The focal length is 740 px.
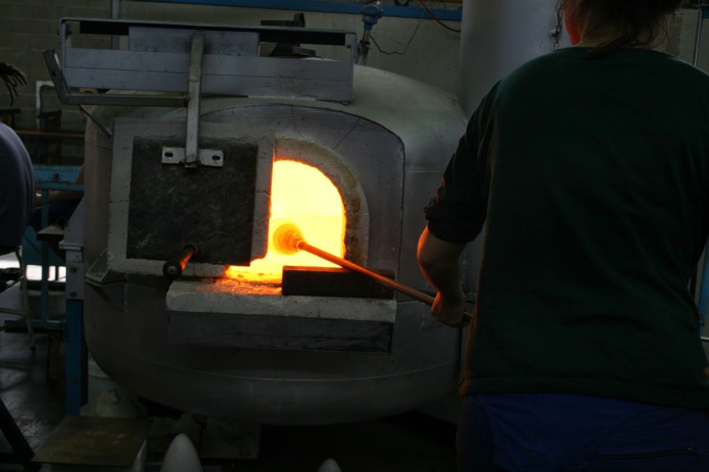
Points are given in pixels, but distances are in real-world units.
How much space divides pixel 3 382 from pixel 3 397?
21cm

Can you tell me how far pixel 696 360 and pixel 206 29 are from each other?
5.02 feet

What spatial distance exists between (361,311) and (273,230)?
0.53 m

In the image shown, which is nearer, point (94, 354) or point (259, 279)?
point (259, 279)

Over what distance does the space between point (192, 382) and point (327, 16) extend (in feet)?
7.80

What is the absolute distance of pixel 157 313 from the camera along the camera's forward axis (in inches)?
86.6

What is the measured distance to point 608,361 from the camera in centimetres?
102

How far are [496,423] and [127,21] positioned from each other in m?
1.53

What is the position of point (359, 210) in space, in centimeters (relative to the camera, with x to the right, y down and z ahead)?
(1, -7, 207)

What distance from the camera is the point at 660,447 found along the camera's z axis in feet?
3.35

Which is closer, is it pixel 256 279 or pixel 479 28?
pixel 256 279

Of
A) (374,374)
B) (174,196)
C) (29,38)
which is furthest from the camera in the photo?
(29,38)

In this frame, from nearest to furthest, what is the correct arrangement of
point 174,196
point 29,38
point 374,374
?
point 174,196 → point 374,374 → point 29,38

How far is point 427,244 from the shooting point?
4.26 feet

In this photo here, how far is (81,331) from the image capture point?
107 inches

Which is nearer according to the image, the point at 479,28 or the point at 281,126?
the point at 281,126

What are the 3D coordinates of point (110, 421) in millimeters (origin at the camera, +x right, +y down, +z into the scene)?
(-824, 628, 2516)

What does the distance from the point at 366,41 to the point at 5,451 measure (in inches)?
81.2

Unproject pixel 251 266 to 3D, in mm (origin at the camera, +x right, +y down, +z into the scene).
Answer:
(-306, 90, 2215)

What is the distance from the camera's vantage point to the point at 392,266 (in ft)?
7.13

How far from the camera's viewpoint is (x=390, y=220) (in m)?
2.15

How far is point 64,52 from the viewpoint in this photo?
2023mm

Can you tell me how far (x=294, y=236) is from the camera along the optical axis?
7.32ft
